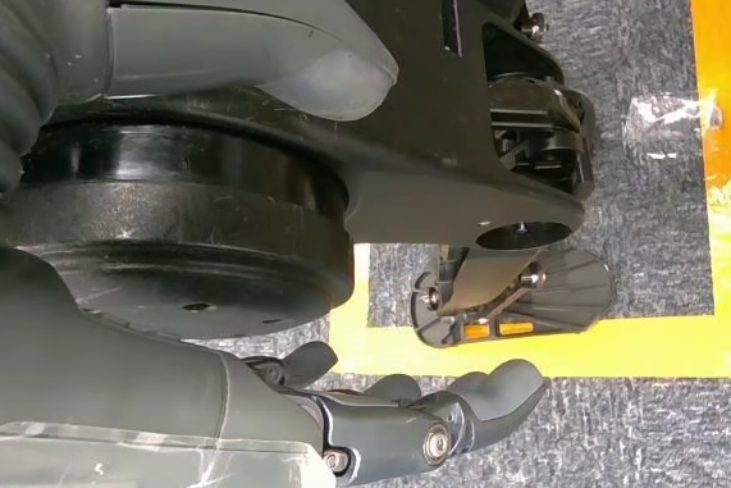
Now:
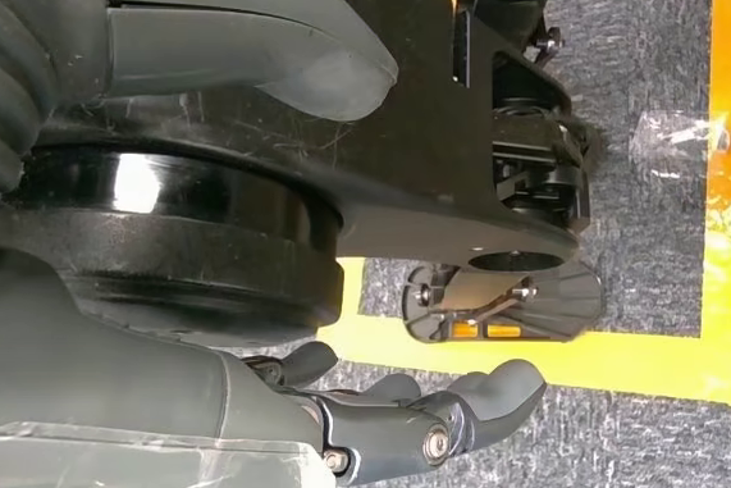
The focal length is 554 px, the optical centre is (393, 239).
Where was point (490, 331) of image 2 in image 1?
[503, 329]
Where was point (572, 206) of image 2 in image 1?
[575, 172]
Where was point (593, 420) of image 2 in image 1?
[615, 409]
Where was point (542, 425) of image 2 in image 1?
[564, 420]
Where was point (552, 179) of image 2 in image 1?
[552, 146]
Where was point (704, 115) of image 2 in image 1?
[693, 95]
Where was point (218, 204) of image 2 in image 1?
[223, 169]
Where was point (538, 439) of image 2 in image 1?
[561, 434]
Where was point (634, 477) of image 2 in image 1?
[663, 462]
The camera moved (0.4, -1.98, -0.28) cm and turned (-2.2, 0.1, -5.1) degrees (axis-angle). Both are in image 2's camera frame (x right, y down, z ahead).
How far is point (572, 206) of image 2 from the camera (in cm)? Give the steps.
Match in image 1: (575, 172)
Lens distortion: small
Without the rotation = (575, 172) rotated by (2.2, -0.1, 5.1) degrees = (581, 167)
Parallax in y = 167 - 206 = -39 px
Pixels from centre = 167 - 239 = -72 px
Depth = (focal length · move down - pixels from centre · move ahead) / parallax = (554 · (-1.98) - (-72) · (-0.28)) / (-39) = (-1096.92 - 20.16) / (-39) = -1117.08 / (-39) = 28.6 cm
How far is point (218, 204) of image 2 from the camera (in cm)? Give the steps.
Match in image 1: (223, 169)
Lens distortion: small
Without the rotation = (223, 169) rotated by (2.2, -0.1, 5.1) degrees = (229, 132)
Parallax in y = 132 - 204 = -72 px
Pixels from centre = 132 - 239 = -107 px
Depth = (focal length · move down - pixels from centre · move ahead) / parallax = (554 · (-1.98) - (-107) · (-0.28)) / (-72) = (-1096.92 - 29.96) / (-72) = -1126.88 / (-72) = 15.7 cm
